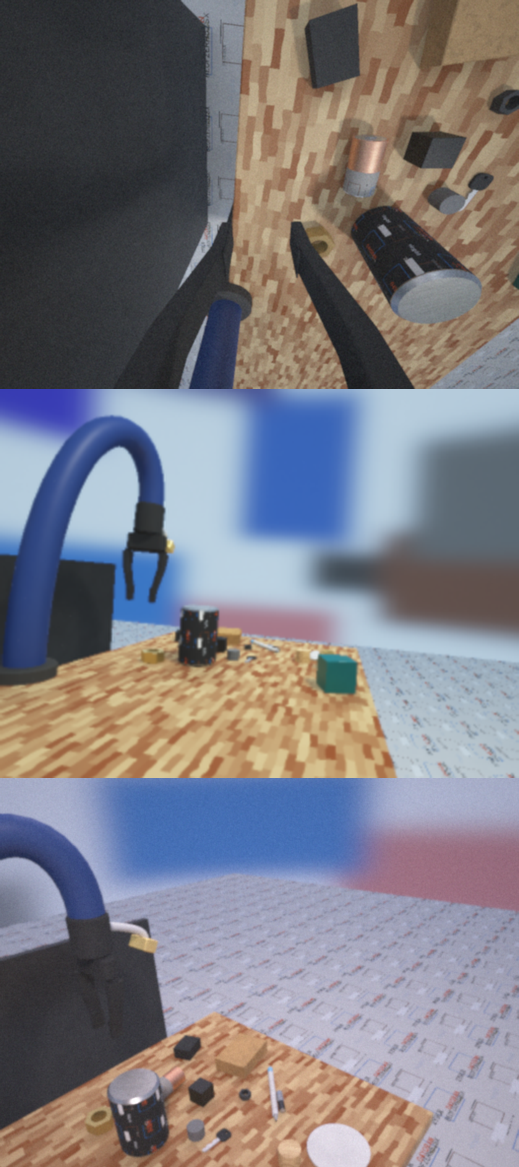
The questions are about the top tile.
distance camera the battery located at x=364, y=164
199 millimetres
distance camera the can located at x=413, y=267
173 millimetres
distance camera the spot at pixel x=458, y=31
150 millimetres
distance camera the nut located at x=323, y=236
258 millimetres
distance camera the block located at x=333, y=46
161 millimetres
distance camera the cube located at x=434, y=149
190 millimetres
